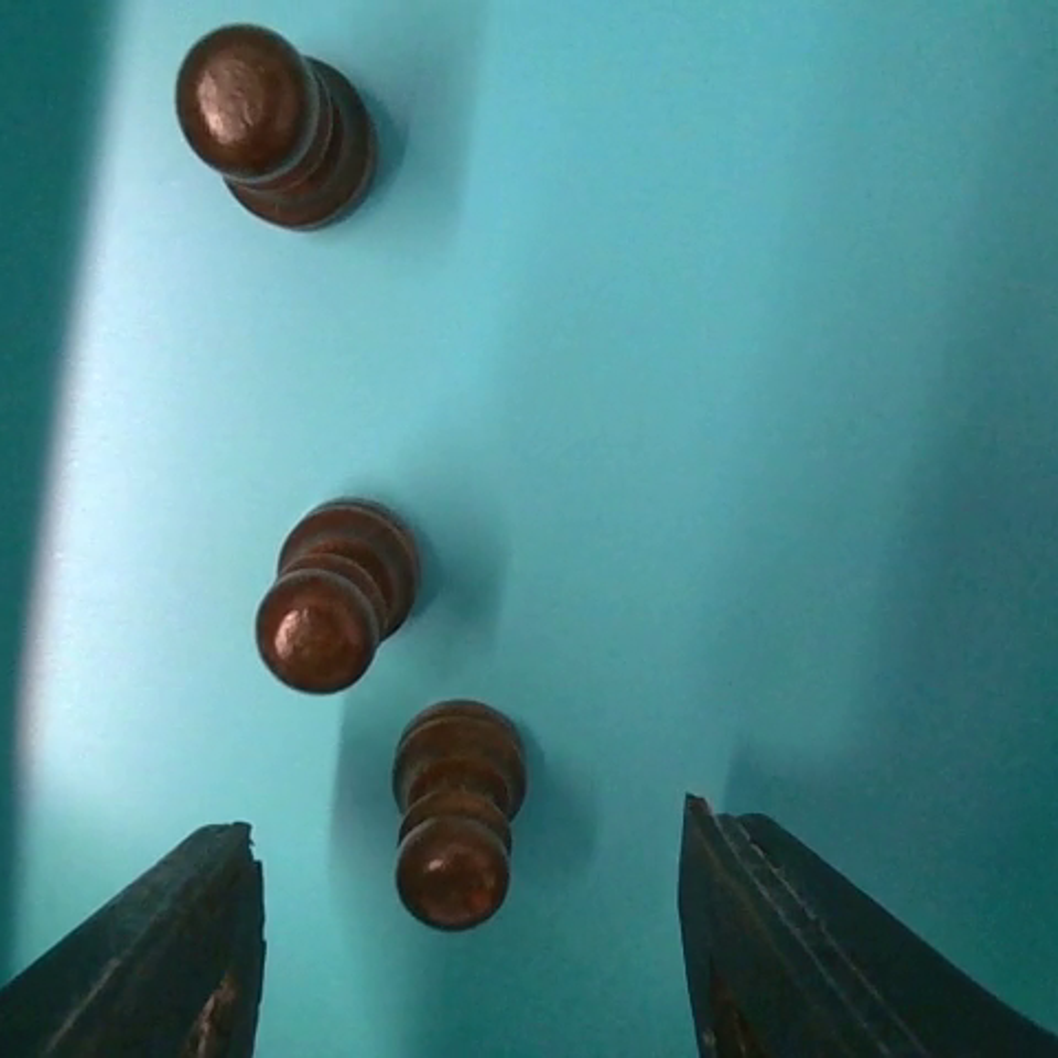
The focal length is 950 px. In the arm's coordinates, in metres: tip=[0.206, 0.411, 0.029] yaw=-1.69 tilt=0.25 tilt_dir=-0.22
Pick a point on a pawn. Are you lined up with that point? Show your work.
Pawn: at (457, 776)
Where the gripper would land: (490, 873)
Offset right in the image ≈ -0.004 m
Offset up in the image ≈ 0.009 m
Image right, in the arm's axes = (cos(yaw), sin(yaw)) = (cos(-1.69), sin(-1.69)) = (-0.119, -0.993)
Image up, in the arm's axes = (-sin(yaw), cos(yaw)) = (0.993, -0.119)
Move = offset right × image right + offset up × image up = -0.004 × (-0.119, -0.993) + 0.009 × (0.993, -0.119) = (0.009, 0.003) m
Target = tip + move = (0.206, 0.411) + (0.009, 0.003) = (0.215, 0.414) m
Length of the move = √(0.009² + 0.003²) = 0.009 m
Lined up (within 0.02 m)? 0.009 < 0.02, so yes
